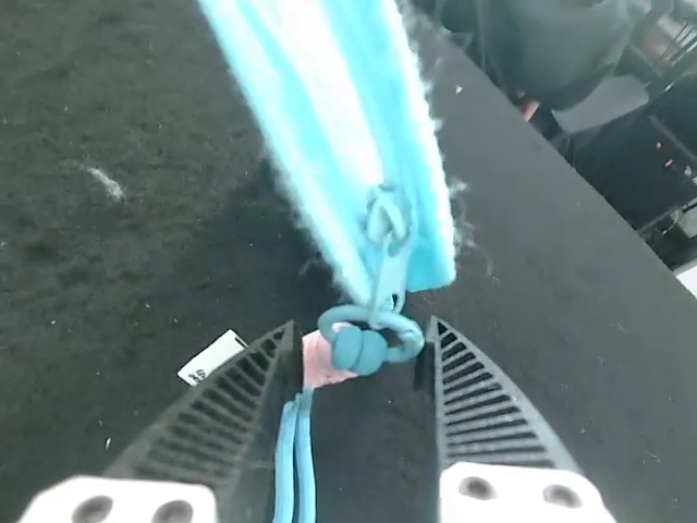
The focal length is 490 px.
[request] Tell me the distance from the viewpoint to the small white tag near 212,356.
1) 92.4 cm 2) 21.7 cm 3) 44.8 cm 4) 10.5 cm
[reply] 2) 21.7 cm
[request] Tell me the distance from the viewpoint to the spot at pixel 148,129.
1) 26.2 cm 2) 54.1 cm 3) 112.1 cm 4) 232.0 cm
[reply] 1) 26.2 cm
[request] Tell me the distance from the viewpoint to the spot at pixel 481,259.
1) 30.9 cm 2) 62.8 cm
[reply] 1) 30.9 cm
